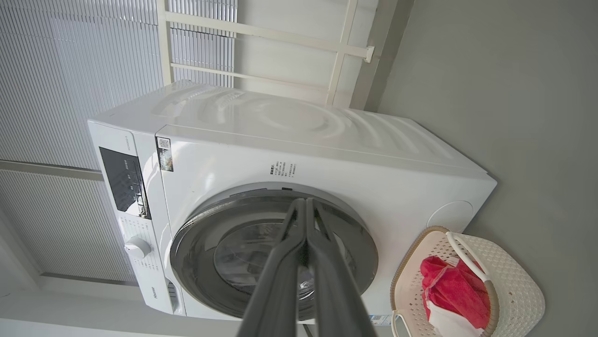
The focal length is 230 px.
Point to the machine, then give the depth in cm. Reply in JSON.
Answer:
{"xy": [327, 155], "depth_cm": 43.1}

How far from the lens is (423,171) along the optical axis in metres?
0.447

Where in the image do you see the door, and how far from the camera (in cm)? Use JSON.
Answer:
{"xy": [191, 243], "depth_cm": 47.9}

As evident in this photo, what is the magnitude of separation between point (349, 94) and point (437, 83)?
660 mm

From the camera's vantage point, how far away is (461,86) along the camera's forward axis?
63.3 cm

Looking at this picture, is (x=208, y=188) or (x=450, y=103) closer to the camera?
(x=208, y=188)

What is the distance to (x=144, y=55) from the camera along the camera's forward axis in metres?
1.286

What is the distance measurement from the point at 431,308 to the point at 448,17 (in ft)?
2.831

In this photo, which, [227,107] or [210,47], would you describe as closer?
[227,107]

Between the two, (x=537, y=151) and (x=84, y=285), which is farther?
(x=84, y=285)

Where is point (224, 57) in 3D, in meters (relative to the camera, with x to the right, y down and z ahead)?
(-0.407, -0.717, 1.245)

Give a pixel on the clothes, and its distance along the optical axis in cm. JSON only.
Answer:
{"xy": [448, 285], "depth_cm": 45.8}

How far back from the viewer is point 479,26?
58.4 centimetres

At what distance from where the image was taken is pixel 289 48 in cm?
123.0

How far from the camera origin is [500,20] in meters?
0.521

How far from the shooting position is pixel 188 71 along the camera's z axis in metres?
1.270

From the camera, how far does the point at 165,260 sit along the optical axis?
0.557 meters

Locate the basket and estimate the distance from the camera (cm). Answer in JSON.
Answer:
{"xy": [514, 281], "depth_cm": 37.0}

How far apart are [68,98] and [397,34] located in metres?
1.927

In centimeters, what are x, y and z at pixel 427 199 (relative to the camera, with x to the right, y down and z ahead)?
(27.3, 2.3, 47.9)

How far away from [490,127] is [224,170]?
0.613 meters
